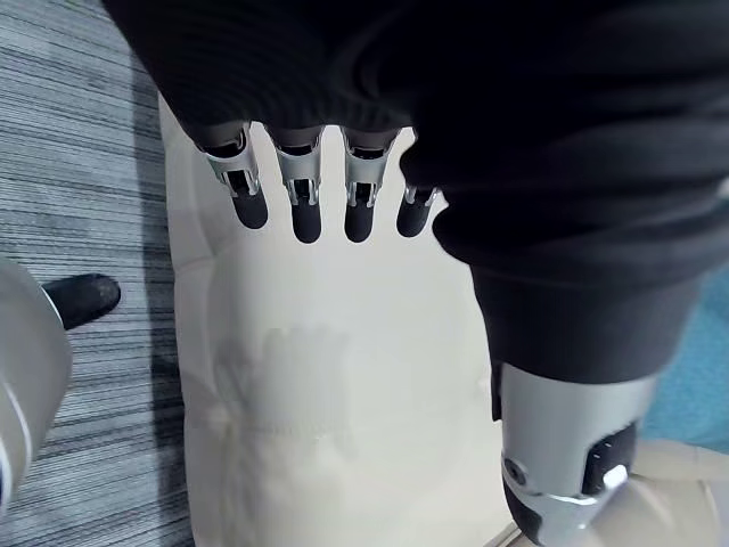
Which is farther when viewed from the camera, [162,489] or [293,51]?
[162,489]

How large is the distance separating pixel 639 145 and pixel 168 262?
67.0cm

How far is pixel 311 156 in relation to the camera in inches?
5.52

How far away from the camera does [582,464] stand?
0.250ft

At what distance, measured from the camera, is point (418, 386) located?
34.2 centimetres

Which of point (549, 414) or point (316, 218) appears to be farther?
point (316, 218)

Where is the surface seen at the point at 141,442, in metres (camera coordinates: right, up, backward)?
(-0.370, -0.254, -0.552)

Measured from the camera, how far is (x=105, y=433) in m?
0.526

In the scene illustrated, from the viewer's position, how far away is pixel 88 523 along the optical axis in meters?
0.505

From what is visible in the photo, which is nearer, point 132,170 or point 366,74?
point 366,74

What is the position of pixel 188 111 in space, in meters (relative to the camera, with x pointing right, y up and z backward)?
(-0.045, 0.042, -0.085)

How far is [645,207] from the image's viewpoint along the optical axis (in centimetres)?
5.3

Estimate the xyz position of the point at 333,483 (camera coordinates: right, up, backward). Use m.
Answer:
(-0.032, -0.157, -0.271)

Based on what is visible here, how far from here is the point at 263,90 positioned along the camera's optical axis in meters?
0.075

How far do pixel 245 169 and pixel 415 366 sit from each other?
0.264m

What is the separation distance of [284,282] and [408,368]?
148mm

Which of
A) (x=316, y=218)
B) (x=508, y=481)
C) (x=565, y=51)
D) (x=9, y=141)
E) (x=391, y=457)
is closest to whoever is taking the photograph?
(x=565, y=51)

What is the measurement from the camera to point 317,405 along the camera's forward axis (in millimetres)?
278

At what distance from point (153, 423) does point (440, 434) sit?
0.481 metres

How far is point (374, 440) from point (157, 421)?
0.453 m

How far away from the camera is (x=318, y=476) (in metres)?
0.271

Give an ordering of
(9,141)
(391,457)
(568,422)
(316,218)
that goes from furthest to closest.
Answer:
(9,141) > (391,457) > (316,218) > (568,422)

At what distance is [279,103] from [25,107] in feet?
2.225
